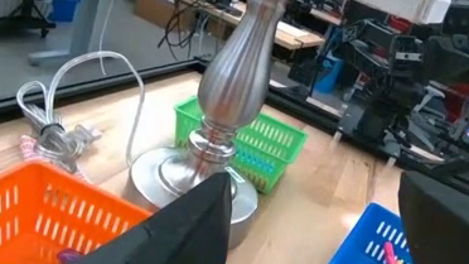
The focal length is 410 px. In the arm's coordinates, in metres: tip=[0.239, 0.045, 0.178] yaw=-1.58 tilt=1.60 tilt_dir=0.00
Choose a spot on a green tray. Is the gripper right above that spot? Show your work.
Green tray: at (274, 133)
Spot straight below the gripper: below the picture
Error right in the picture ≈ 0.030 m
Error up in the picture ≈ 0.428 m
Picture right, in the arm's axes = (cos(yaw), sin(yaw)) = (cos(-1.58), sin(-1.58)) = (-0.009, -1.000)
Picture up, in the arm's axes = (-sin(yaw), cos(yaw)) = (1.000, -0.009)
Move = error right · picture right + error up · picture up = 0.030 · (-0.009, -1.000) + 0.428 · (1.000, -0.009) = (0.428, -0.034) m
Goal = tip + move = (0.239, 0.045) + (0.428, -0.034) = (0.667, 0.011) m
Length of the move = √(0.428² + (-0.034)²) = 0.429 m
Lined up (within 0.02 m)? 0.429 ≥ 0.02, so no
